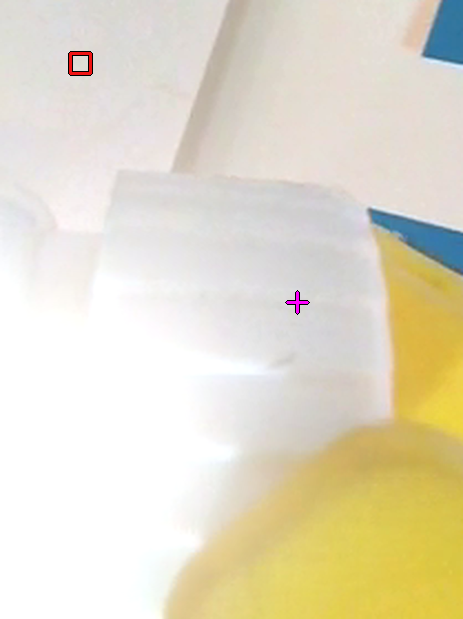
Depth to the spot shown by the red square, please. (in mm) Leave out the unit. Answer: 477
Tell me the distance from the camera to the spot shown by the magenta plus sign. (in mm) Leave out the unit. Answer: 56
